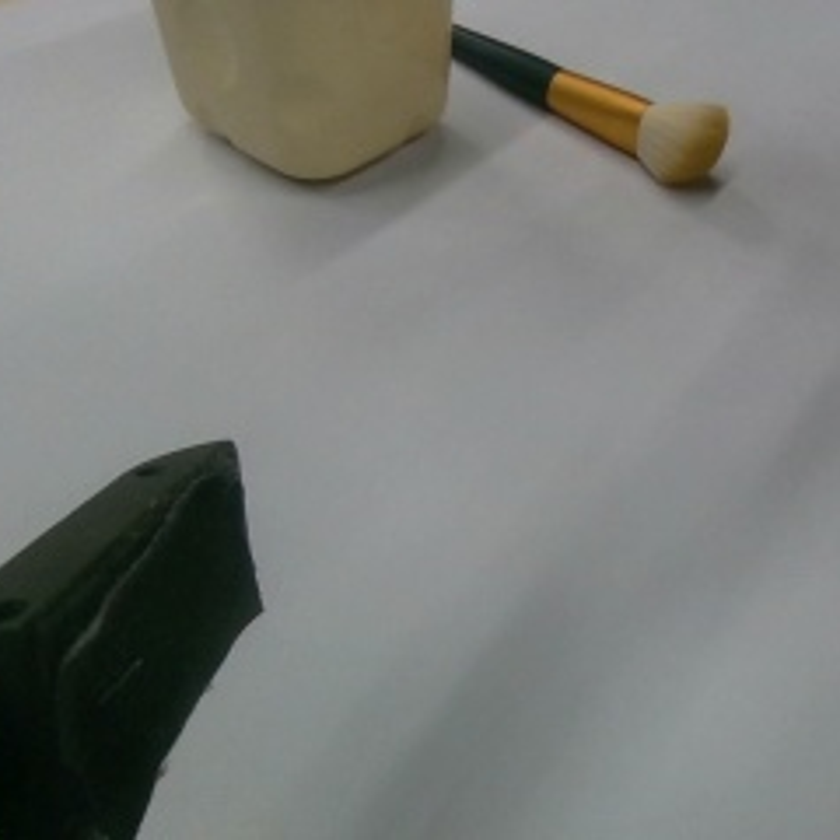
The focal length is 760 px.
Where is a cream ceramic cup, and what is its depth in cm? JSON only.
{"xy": [313, 78], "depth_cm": 23.7}
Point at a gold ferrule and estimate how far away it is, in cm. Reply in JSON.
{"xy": [589, 103], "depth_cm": 30.5}
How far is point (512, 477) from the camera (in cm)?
20.2
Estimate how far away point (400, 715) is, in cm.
16.0
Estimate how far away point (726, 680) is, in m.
0.173
